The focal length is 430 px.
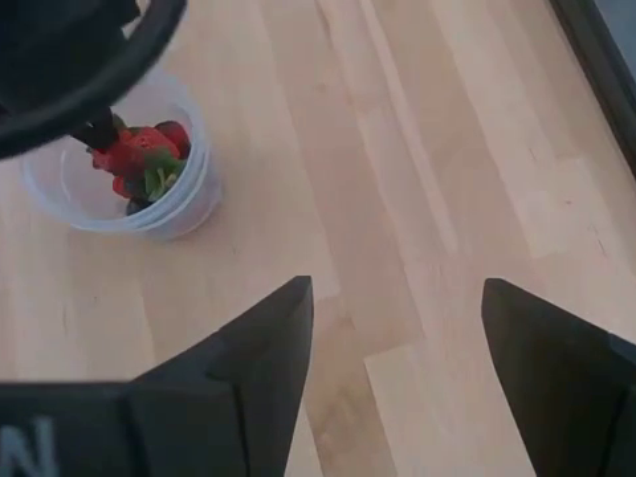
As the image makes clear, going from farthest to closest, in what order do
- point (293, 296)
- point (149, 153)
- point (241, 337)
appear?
point (149, 153) → point (293, 296) → point (241, 337)

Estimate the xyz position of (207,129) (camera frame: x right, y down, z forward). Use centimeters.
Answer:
(-8.6, -8.6, 34.4)

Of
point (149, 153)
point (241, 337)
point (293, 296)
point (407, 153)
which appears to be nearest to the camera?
point (241, 337)

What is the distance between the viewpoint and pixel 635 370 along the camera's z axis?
0.193ft

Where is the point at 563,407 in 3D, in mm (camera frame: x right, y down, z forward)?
(42, 29, 69)

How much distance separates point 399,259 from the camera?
30.5 centimetres

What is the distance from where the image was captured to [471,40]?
34.6cm

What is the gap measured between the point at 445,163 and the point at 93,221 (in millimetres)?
239

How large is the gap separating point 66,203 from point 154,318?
96mm

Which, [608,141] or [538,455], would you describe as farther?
[608,141]

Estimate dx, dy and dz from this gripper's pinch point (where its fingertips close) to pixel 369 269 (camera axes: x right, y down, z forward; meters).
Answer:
(0.017, 0.004, 0.197)

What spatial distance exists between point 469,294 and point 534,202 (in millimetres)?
88

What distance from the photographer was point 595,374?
0.200 ft

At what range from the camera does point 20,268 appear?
32.9 centimetres

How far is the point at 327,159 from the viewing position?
0.329m

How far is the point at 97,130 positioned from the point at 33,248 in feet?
0.433

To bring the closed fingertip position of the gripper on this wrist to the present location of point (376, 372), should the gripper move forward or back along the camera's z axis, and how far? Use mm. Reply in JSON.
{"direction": "forward", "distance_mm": 179}

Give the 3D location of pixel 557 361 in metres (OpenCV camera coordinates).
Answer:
(0.042, 0.021, 0.071)

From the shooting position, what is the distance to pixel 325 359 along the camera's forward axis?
0.958 feet

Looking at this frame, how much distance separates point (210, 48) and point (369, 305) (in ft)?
0.818

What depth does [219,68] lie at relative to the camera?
357 millimetres

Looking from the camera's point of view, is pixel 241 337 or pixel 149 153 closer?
pixel 241 337

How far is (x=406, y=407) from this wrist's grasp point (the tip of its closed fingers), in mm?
201

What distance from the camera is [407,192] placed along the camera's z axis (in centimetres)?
31.7

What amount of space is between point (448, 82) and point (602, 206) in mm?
153

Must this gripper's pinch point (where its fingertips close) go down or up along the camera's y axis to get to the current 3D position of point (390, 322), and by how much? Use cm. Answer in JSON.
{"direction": "down", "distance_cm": 4.1}
